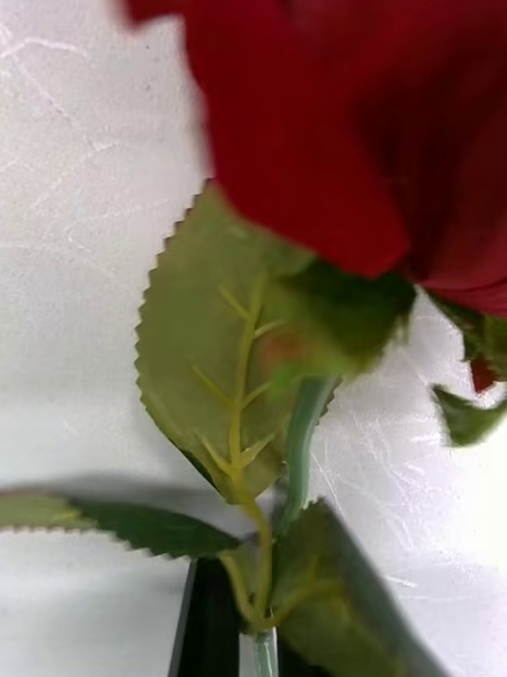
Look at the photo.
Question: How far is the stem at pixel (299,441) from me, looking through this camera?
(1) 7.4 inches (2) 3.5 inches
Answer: 2

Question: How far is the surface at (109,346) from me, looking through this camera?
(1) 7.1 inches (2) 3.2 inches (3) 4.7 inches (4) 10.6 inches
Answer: 2

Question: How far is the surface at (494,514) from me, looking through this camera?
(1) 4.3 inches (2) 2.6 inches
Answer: 1

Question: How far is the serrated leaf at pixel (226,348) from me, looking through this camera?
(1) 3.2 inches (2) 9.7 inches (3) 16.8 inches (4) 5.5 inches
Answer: 1

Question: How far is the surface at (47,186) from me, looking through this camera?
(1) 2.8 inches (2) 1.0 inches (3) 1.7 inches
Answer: 1

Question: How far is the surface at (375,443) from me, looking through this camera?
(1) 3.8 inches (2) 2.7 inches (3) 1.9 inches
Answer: 1

